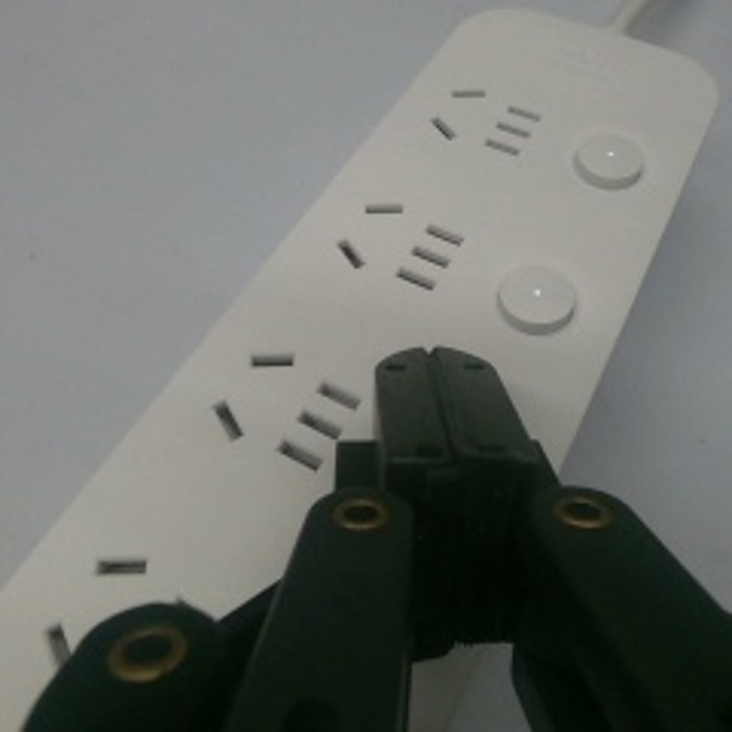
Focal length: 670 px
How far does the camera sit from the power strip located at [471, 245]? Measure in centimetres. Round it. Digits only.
13

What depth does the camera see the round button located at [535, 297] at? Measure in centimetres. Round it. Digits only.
12

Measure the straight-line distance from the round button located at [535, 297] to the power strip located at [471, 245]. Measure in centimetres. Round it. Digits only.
2

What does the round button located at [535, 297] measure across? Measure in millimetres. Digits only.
14

